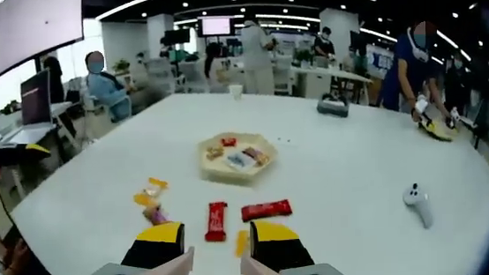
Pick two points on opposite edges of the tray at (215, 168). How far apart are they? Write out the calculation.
Physical size ≈ 19.7 cm
Edge pixels: (199, 156), (275, 156)
Size in pixels = 275 - 199 = 76 px
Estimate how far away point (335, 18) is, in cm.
387.6
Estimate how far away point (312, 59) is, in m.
2.738
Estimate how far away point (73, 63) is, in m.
3.459
